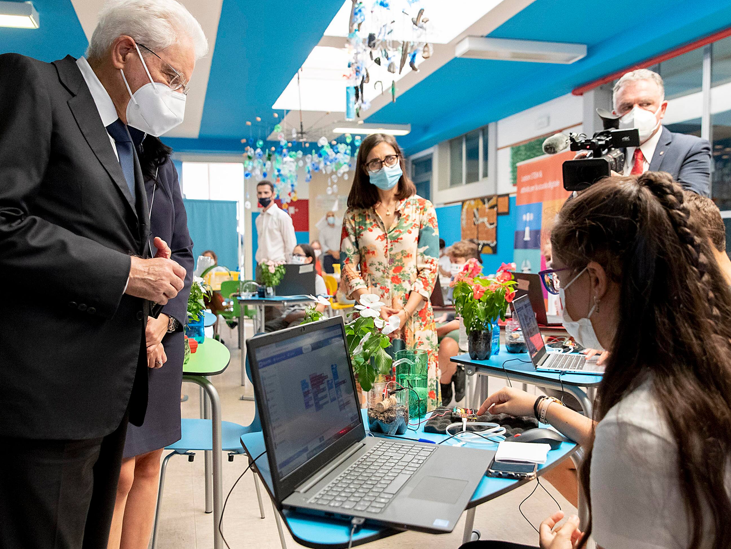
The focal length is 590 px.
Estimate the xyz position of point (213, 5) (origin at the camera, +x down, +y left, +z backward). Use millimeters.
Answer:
(-2508, 1415, -5600)

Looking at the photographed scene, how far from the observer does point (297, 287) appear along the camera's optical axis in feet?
19.5

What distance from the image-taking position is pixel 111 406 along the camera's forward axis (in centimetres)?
116

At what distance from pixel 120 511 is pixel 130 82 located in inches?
45.7

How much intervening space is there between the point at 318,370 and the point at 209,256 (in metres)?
8.88

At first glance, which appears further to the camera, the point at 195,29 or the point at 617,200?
the point at 195,29

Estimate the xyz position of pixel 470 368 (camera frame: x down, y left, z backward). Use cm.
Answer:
(40, -45, -253)

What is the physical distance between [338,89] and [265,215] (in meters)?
3.54

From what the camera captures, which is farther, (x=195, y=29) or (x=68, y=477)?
(x=195, y=29)

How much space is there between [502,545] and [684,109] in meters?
6.28

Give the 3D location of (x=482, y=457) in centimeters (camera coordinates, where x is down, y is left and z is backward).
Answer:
(38, -25, -123)

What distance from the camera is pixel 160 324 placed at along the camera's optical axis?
1643 mm

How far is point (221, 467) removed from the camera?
80.2 inches

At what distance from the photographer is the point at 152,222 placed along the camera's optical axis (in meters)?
1.72

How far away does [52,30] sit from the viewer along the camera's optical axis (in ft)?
21.0

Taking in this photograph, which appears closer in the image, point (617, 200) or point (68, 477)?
point (617, 200)

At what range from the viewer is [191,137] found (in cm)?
1227

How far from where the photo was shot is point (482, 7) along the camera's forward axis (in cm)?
592

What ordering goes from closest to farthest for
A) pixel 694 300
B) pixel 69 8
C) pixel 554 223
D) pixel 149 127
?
pixel 694 300, pixel 554 223, pixel 149 127, pixel 69 8

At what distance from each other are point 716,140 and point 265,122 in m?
7.45

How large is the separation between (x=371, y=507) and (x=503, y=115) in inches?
358

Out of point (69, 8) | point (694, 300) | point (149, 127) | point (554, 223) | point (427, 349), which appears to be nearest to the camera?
point (694, 300)

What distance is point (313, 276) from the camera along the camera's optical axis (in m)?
6.08
